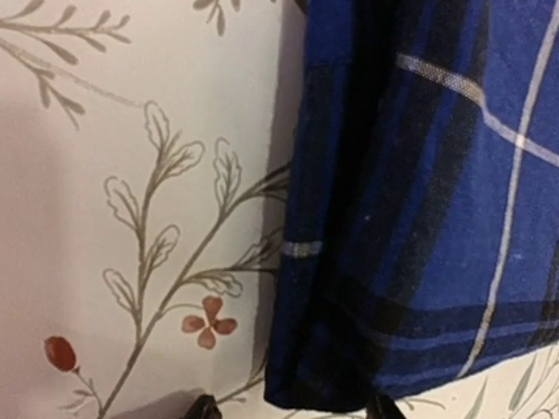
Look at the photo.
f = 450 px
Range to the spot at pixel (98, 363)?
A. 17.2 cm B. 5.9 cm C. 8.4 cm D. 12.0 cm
C
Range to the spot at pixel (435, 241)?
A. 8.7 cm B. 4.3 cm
A
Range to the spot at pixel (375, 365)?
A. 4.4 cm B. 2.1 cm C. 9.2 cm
C
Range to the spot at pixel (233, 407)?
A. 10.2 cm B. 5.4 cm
A
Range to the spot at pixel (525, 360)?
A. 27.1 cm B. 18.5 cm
B
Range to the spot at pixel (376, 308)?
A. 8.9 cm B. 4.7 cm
A
